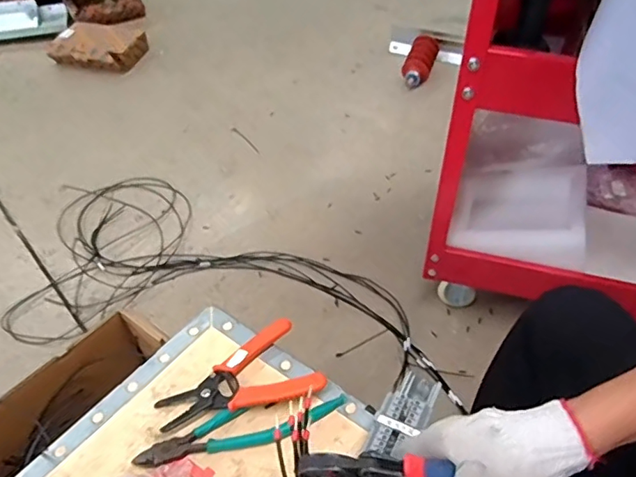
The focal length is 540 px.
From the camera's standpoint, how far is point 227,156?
1.450 m

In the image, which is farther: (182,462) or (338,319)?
(338,319)

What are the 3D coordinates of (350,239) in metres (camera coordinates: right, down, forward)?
(0.077, 0.005, 1.230)

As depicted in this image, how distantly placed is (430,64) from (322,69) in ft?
1.104

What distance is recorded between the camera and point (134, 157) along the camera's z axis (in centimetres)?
143.2

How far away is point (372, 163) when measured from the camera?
142.1cm

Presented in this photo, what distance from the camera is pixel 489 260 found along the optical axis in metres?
0.907

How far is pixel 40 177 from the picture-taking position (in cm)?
137.9

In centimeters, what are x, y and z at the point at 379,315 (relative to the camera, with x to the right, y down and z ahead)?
(12.4, 15.6, 106.1)

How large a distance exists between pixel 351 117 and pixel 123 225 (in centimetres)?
70.6

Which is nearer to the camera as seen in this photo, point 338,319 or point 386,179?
point 338,319

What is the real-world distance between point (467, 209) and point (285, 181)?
0.512 m

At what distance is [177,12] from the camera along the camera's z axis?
2126mm

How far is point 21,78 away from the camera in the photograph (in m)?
1.766

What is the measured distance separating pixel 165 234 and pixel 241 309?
274mm

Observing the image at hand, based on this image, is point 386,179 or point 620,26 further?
point 386,179

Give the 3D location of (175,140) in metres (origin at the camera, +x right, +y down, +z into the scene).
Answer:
(-0.373, -0.256, 1.490)

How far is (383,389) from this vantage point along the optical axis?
3.088 feet

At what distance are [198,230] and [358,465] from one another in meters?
0.977

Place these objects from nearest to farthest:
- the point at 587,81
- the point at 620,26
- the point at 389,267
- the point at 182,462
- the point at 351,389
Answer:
the point at 182,462 < the point at 620,26 < the point at 587,81 < the point at 351,389 < the point at 389,267

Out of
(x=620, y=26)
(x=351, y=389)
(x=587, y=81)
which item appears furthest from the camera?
(x=351, y=389)

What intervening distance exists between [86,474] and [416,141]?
3.932 feet

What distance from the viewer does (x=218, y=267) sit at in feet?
3.795
